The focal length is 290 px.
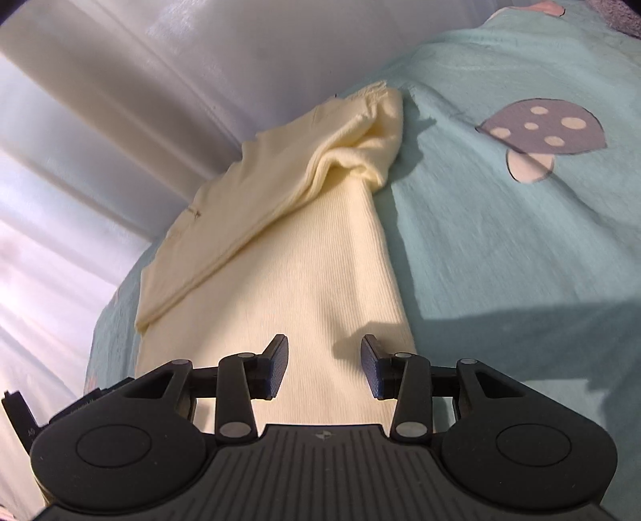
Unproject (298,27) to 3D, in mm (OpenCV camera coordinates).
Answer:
(-28, -365, 342)

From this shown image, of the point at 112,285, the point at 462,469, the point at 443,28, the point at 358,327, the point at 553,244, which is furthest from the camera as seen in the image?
the point at 112,285

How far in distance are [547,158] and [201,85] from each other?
1.561ft

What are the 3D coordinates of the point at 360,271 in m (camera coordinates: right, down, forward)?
(0.028, 0.000, 0.197)

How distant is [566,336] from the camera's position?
0.103 metres

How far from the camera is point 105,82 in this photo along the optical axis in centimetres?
32.2

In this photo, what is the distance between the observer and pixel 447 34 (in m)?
0.258

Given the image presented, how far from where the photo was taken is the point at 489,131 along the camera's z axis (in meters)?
0.176

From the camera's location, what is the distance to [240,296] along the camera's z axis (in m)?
0.274

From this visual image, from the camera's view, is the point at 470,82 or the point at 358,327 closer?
the point at 358,327

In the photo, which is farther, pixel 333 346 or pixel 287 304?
pixel 287 304

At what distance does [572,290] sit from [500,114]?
144 millimetres

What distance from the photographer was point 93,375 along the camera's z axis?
577 millimetres

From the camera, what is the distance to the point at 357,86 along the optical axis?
1.081ft

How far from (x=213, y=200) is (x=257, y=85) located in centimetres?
20.2

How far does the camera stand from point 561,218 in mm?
125

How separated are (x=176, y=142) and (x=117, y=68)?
0.587 feet
